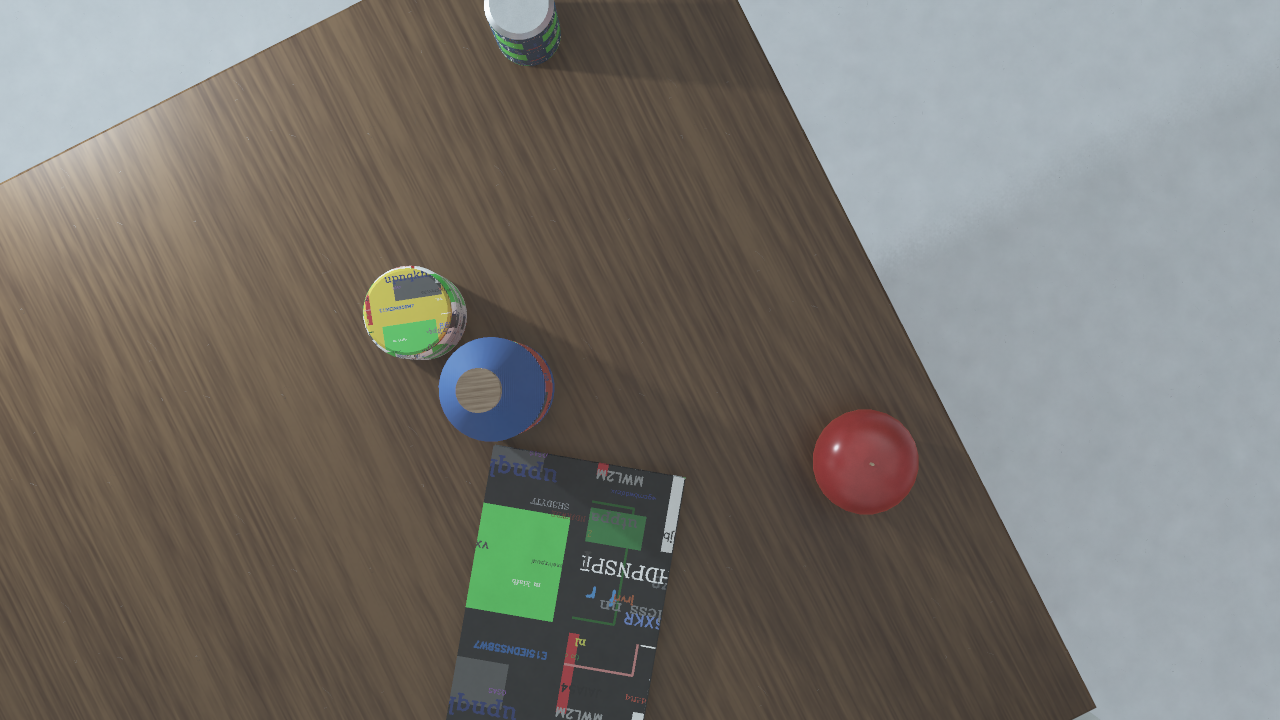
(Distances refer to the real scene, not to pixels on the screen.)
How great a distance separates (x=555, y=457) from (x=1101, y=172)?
3.566 ft

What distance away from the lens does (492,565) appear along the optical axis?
158.3 centimetres

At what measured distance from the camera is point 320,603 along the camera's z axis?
160.3 cm

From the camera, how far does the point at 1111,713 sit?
7.883ft

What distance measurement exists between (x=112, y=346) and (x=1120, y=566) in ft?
4.349

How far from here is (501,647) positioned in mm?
1583

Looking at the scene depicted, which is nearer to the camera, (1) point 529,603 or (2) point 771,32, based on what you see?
(1) point 529,603

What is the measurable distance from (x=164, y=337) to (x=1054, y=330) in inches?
47.48

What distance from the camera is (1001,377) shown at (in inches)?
94.74

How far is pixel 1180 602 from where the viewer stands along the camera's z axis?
7.887 ft

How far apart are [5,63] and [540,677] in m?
1.250

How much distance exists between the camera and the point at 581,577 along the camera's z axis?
1.583 meters

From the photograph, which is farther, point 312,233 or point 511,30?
point 312,233

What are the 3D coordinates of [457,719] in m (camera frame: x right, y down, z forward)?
(-0.148, 0.291, 1.582)

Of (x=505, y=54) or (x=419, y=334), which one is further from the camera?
(x=505, y=54)

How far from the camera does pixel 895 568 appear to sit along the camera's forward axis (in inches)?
63.10

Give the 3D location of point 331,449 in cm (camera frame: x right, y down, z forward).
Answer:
(-25.3, 7.3, 160.4)
